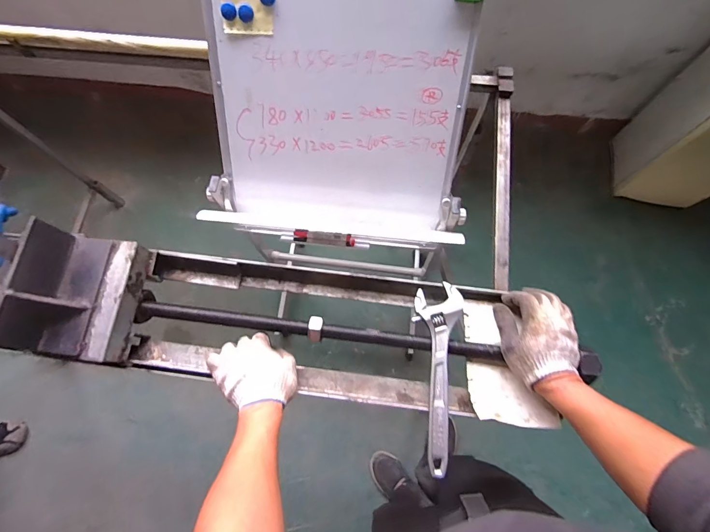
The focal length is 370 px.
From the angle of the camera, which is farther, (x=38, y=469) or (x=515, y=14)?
(x=38, y=469)

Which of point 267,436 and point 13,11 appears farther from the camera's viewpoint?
point 13,11

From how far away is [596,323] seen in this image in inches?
62.31

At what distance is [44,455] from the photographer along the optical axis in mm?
1407

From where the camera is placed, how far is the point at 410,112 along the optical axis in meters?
0.709

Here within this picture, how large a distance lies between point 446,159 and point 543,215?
1.148 metres

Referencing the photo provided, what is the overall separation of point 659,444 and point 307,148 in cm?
72.9

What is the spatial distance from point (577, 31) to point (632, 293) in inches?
40.38

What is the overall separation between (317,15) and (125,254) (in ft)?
1.737

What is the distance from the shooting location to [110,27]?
1513mm

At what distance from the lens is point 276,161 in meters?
0.794

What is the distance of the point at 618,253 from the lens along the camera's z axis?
1498 mm

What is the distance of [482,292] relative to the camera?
2.103 feet

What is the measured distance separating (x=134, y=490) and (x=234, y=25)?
1563 mm

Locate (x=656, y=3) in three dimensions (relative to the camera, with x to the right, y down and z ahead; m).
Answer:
(0.950, -0.828, 1.151)

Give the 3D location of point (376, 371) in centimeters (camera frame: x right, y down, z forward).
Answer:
(8.8, 42.1, 145.9)

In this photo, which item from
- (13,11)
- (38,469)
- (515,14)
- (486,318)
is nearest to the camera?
(486,318)

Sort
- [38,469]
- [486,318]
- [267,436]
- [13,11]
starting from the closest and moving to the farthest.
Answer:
[267,436] < [486,318] < [38,469] < [13,11]

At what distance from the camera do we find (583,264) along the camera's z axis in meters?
1.566

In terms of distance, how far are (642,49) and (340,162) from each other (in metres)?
1.279

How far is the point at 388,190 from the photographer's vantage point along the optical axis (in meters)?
0.799

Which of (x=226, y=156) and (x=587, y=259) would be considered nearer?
(x=226, y=156)

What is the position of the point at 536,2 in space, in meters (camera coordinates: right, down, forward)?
(0.600, -0.869, 1.206)
